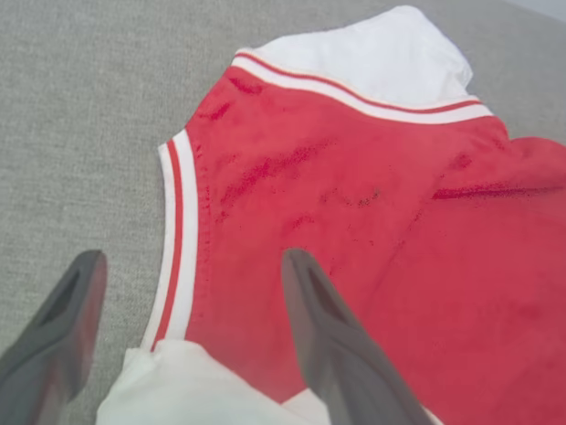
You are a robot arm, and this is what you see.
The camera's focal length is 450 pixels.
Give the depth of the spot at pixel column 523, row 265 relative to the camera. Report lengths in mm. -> Approximately 270 mm.
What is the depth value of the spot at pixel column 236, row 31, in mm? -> Close to 287 mm.
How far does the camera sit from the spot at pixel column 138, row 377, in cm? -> It's 15.5 cm away.
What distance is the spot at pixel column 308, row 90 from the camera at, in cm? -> Roughly 26.1 cm.
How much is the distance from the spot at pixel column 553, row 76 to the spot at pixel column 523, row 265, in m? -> About 0.212 m apart.
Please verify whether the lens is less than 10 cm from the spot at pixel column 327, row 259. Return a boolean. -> false
